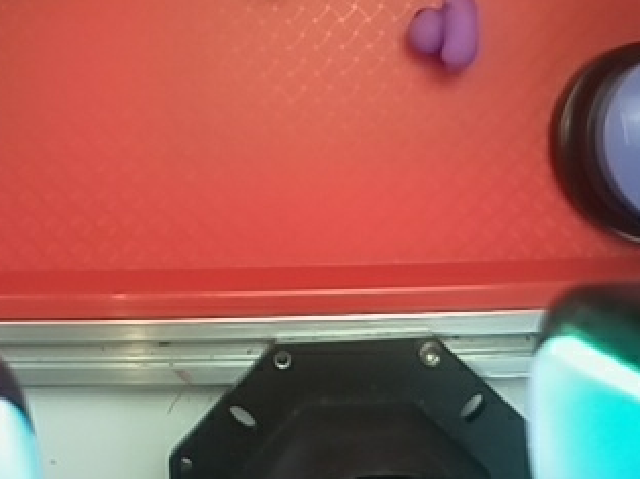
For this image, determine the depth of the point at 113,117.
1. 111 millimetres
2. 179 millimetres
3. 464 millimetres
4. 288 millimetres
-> 4
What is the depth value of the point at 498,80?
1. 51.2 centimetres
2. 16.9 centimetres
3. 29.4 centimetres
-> 3
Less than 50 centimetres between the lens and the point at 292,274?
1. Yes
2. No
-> 1
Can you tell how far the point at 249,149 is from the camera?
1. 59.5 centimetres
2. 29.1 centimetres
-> 2
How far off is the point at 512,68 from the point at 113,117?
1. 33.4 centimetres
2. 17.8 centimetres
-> 2
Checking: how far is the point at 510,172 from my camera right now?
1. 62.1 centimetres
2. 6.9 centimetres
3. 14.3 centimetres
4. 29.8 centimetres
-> 4
